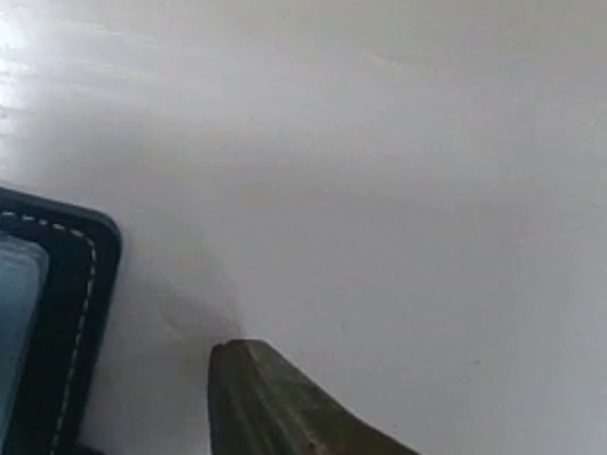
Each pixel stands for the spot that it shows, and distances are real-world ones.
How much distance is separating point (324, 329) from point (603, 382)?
0.042m

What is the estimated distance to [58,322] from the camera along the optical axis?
0.147 metres

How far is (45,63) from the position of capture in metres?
0.137

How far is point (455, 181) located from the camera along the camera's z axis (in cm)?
14.6

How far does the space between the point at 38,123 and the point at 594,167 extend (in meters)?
0.078

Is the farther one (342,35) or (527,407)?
(527,407)

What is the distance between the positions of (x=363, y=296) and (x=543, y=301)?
1.01 inches

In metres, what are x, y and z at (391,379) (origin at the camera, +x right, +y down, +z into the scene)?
(0.013, 0.023, 0.158)

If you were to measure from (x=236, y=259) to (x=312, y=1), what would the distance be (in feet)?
0.128

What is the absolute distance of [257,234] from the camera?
148 millimetres

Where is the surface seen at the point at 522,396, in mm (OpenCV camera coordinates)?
(32, 26, 160)

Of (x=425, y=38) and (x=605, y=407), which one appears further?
(x=605, y=407)

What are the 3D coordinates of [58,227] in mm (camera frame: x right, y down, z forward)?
(-36, 0, 144)

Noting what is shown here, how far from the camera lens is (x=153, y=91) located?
13.9cm

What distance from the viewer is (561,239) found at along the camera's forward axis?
0.150 metres

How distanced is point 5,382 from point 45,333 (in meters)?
0.010

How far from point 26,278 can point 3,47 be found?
34 millimetres

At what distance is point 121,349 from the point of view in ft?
0.506

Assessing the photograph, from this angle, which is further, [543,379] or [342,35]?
[543,379]

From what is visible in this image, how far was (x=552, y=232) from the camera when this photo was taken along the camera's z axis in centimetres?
15.0

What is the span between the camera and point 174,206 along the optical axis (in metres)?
0.146
